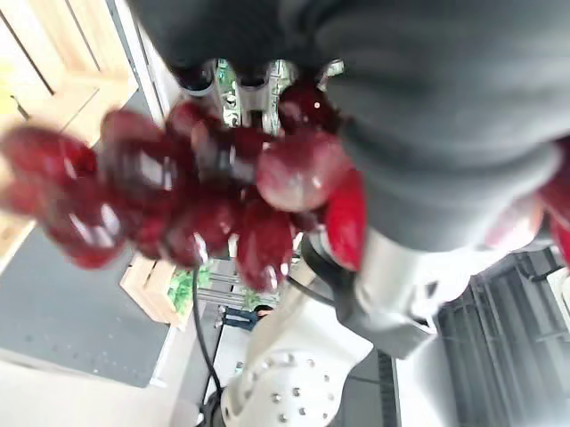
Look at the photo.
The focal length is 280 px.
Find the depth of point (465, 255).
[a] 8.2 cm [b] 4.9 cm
[a] 8.2 cm
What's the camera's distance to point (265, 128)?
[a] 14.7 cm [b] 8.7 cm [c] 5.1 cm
[a] 14.7 cm
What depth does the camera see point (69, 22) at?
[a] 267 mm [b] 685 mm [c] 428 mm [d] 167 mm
[c] 428 mm
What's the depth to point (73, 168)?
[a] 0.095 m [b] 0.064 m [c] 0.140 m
[a] 0.095 m
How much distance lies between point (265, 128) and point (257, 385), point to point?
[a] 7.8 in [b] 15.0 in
[a] 7.8 in
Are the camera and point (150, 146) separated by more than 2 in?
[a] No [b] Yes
[b] Yes
